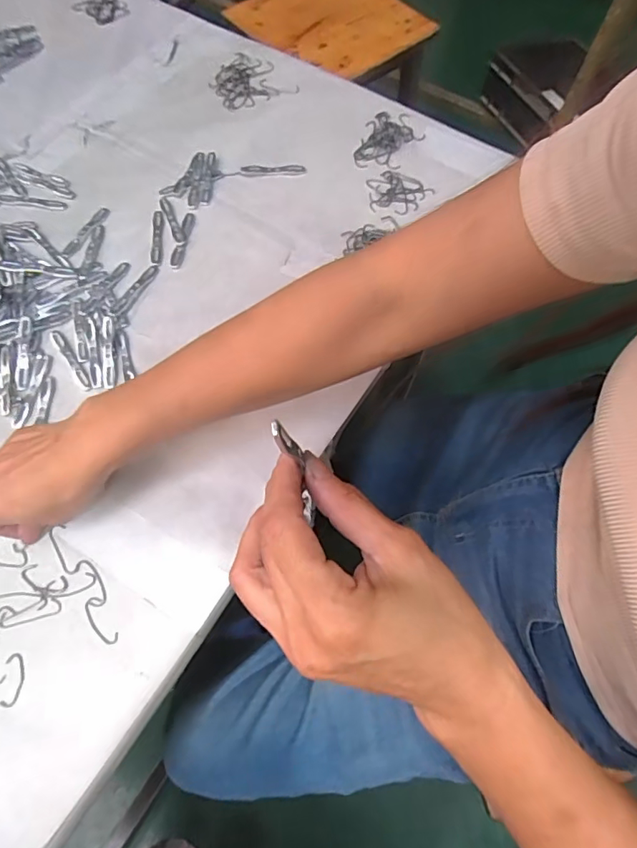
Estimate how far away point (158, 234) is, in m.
0.490
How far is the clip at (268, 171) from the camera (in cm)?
53.1
